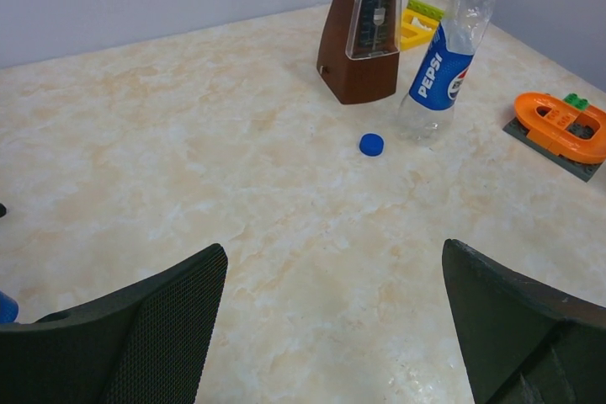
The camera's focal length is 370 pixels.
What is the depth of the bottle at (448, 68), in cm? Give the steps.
Actual span ≈ 4.8 cm
Edge pixels: (423, 59), (465, 75)
Span in the image = √((465 − 423)² + (75 − 59)²) = 45 px
Distance = focal length × actual span ÷ span in the image = 370 × 4.8 ÷ 45 = 39.5 cm
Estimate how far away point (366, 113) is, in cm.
50.8
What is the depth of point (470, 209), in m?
0.422
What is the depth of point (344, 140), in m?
0.469
